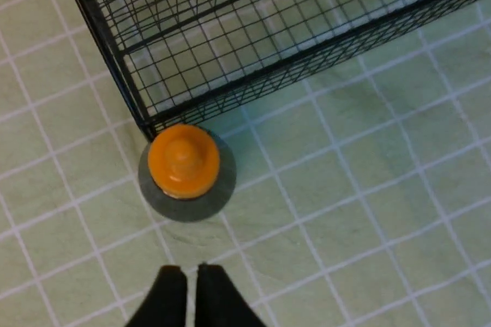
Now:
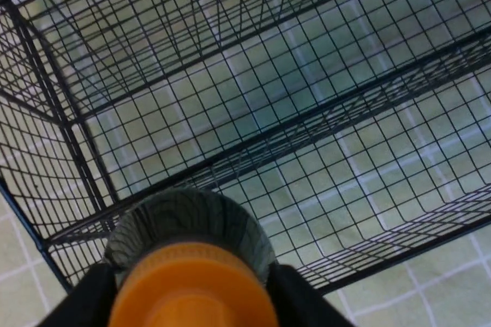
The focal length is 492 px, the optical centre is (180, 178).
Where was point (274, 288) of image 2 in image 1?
on the gripper
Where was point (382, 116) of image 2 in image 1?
out of view
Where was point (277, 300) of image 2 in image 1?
on the gripper
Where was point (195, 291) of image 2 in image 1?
moved
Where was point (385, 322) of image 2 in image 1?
[367, 150]
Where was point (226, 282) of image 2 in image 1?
moved
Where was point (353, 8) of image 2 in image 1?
out of view
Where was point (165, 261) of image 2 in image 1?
moved
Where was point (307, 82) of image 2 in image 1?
out of view
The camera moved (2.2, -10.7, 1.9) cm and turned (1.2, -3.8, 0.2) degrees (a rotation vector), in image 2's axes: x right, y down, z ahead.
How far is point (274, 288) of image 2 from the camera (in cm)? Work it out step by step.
Match in image 1: it moves with the camera, so can't triangulate
Depth by eye ≈ 10.4 cm
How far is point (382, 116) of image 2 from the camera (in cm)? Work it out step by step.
Match in image 1: out of view, so can't triangulate
Depth by eye ≈ 33.6 cm
